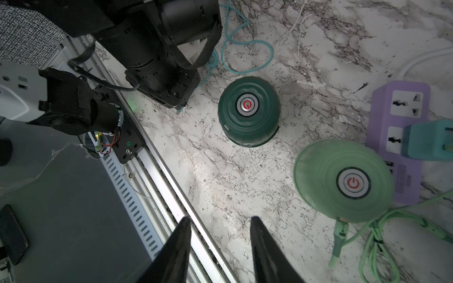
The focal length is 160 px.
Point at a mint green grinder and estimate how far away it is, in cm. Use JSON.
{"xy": [343, 181], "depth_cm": 16.0}
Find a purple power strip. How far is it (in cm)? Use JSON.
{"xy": [398, 137], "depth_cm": 21.9}
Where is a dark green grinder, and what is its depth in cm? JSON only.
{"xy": [249, 111], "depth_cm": 18.7}
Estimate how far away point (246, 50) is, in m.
0.321
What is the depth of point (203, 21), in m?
0.139
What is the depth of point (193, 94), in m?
0.340
